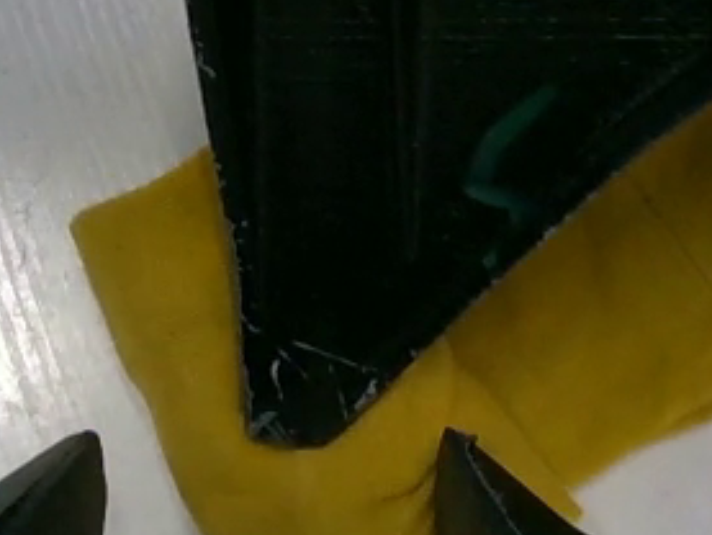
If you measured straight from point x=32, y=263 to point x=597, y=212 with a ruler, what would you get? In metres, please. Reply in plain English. The actual distance between point x=32, y=263 and point x=597, y=212 is close to 0.108 metres.
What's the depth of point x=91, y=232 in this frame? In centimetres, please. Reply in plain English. Point x=91, y=232 sits 17.2 centimetres from the camera.
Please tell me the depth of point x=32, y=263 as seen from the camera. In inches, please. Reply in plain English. The z-distance from the camera to point x=32, y=263 is 7.5 inches.
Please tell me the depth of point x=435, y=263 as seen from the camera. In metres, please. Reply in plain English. The z-distance from the camera to point x=435, y=263 is 0.132 metres.
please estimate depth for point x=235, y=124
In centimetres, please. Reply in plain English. Relative to the camera, point x=235, y=124 sits at a depth of 12.9 centimetres.
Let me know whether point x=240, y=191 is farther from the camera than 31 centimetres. No.
